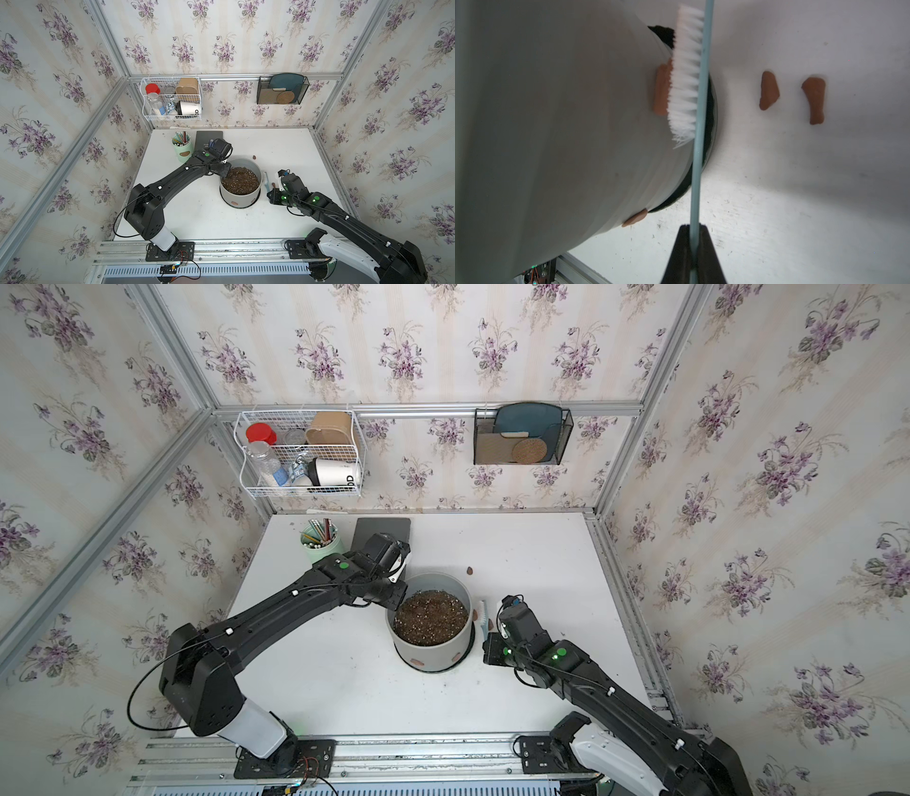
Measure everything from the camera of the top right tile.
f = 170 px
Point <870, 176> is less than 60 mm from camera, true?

no

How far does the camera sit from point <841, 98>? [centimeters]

13.4 cm

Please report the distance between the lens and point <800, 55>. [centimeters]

14.9 cm

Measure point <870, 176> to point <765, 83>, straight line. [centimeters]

10.6 cm

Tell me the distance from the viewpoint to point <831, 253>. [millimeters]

136 mm

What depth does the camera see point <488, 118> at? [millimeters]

57 mm

